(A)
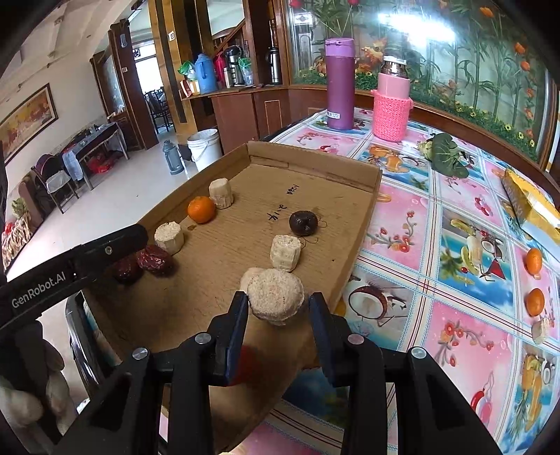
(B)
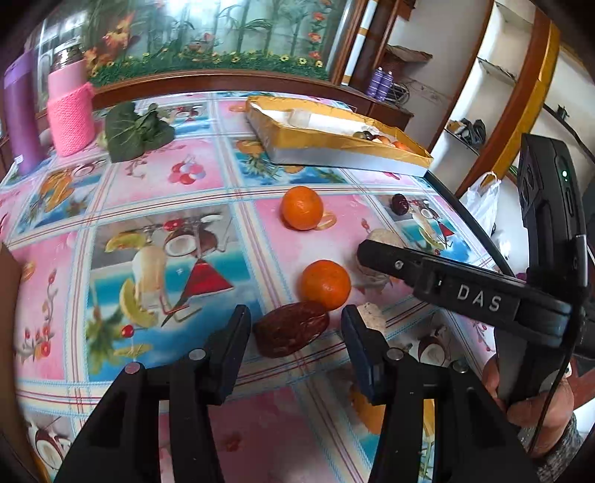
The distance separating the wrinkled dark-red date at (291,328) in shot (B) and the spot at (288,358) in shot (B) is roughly 25 millimetres.
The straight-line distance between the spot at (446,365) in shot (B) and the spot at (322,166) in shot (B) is 259 millimetres.
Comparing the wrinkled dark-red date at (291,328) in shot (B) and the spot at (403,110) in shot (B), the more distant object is the spot at (403,110) in shot (B).
